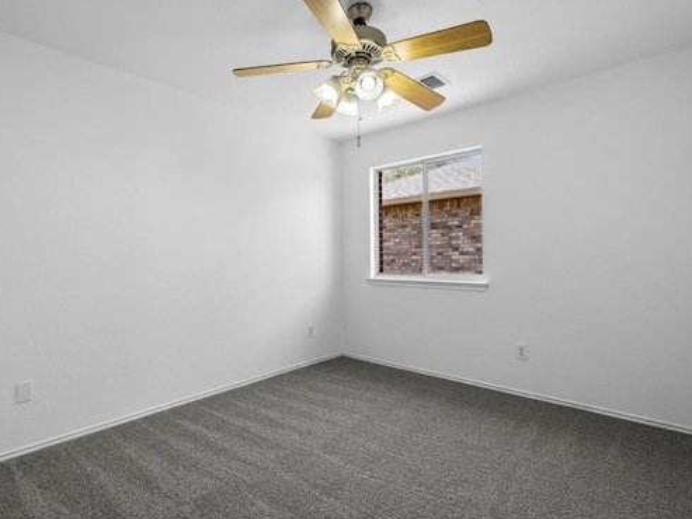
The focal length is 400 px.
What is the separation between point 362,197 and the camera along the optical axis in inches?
178

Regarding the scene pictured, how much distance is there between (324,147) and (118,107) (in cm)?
221

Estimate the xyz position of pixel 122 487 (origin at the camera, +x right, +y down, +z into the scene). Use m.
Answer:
(-1.14, 1.16, 2.02)

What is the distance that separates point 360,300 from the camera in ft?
14.9

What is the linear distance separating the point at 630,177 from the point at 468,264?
4.58ft

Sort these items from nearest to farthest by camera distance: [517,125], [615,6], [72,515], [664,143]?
[72,515] < [615,6] < [664,143] < [517,125]

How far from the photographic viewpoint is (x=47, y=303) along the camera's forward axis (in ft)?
8.03

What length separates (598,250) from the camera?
3.04 meters

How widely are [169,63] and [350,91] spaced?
130 centimetres

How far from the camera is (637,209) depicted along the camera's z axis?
2885 millimetres

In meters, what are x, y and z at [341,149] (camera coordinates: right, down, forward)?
(-0.06, -1.29, 4.69)

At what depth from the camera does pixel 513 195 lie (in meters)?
3.47

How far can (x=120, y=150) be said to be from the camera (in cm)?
279

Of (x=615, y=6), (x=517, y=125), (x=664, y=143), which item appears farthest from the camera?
(x=517, y=125)

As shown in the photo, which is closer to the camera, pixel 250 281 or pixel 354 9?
pixel 354 9

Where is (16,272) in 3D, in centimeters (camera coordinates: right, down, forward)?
(-197, 8, 232)

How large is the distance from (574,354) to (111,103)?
3854 millimetres

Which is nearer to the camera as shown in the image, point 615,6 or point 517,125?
point 615,6

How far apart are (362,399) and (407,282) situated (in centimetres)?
130

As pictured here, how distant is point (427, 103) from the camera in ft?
8.17

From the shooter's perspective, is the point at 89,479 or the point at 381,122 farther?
the point at 381,122

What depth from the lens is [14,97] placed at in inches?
91.1

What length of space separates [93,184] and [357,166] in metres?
2.69
